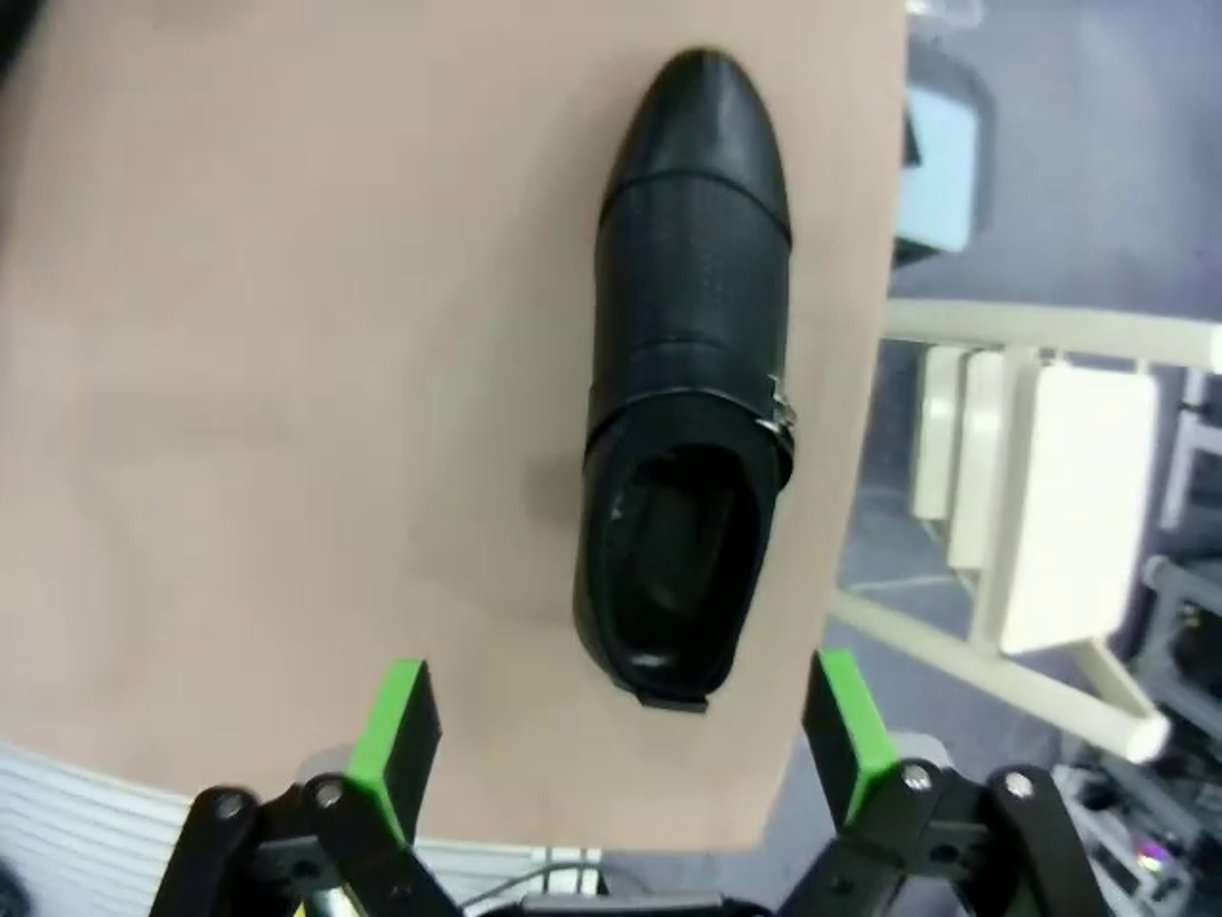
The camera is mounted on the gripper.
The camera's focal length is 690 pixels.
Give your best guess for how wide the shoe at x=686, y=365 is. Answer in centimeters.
7
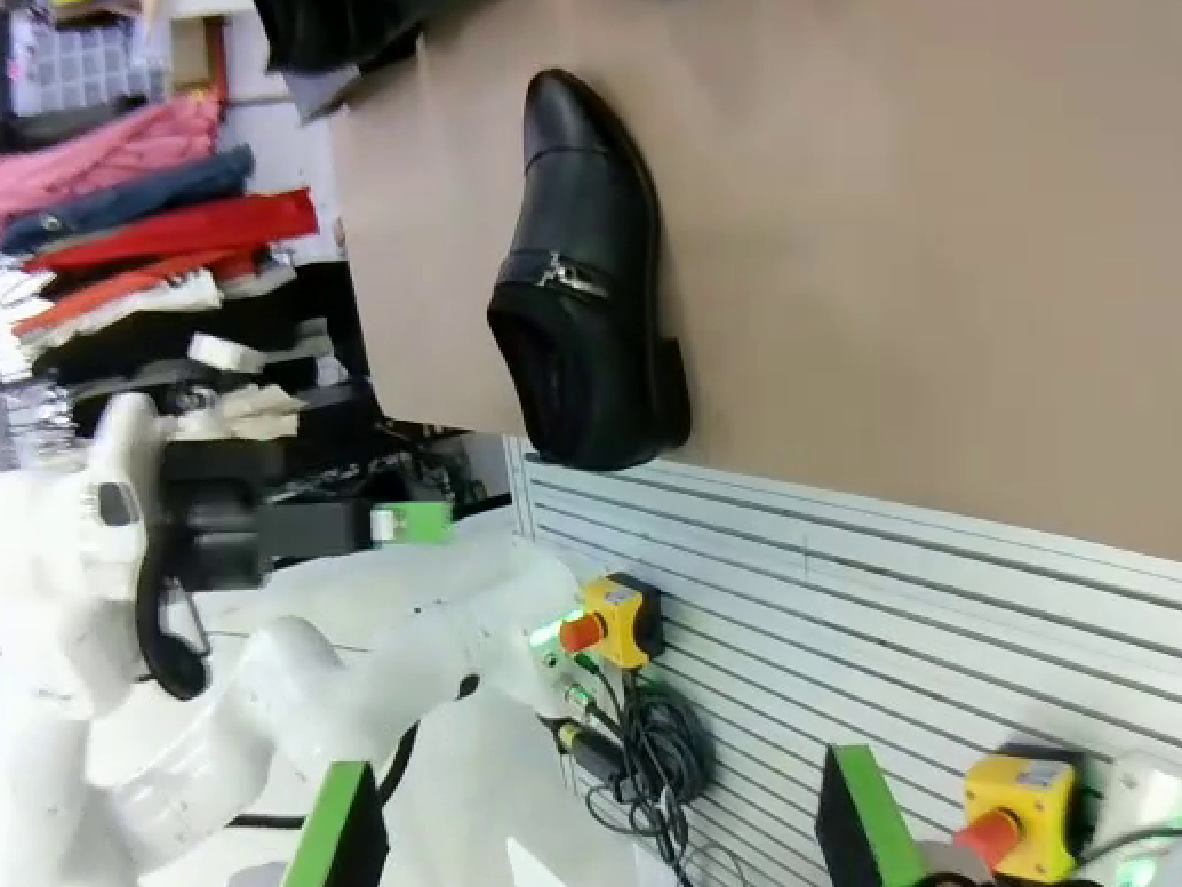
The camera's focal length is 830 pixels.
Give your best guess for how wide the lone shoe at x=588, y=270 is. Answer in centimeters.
10
